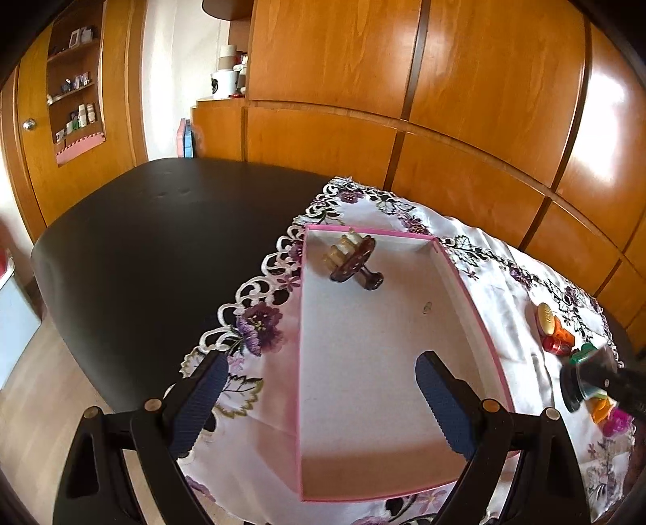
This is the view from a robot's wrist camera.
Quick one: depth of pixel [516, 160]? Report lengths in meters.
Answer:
0.361 m
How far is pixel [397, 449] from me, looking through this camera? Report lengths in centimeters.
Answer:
16.0 cm
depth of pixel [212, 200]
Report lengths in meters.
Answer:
0.414 m
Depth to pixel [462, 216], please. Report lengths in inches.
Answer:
19.7 in
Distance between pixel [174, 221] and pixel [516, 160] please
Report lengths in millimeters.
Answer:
687 mm
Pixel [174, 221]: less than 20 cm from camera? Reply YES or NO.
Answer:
NO
